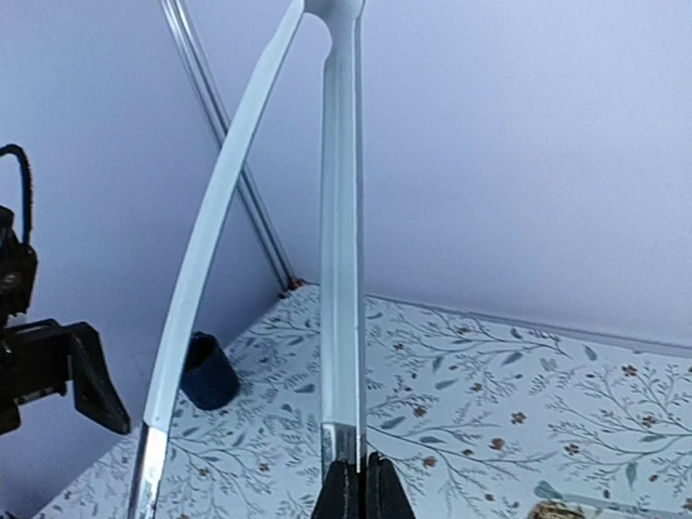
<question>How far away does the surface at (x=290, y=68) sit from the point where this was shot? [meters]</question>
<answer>approx. 0.577 meters</answer>
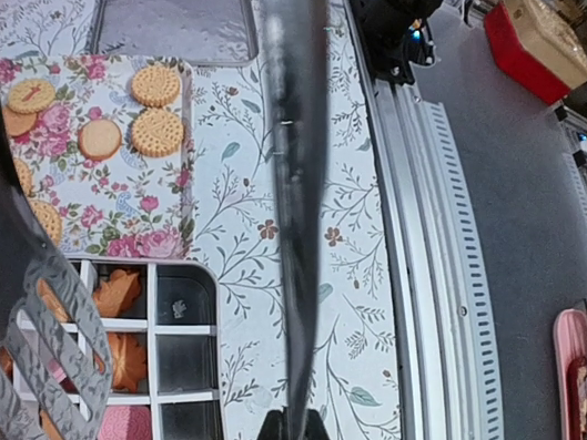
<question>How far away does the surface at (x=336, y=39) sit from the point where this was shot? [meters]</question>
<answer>approx. 0.463 meters</answer>
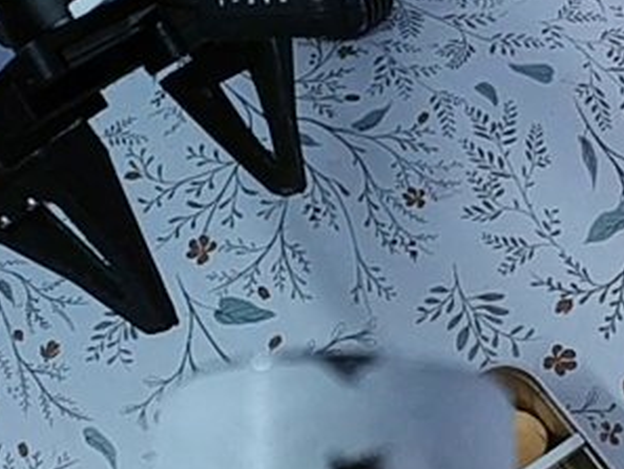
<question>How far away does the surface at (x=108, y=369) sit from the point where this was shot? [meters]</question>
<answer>approx. 0.371 meters</answer>
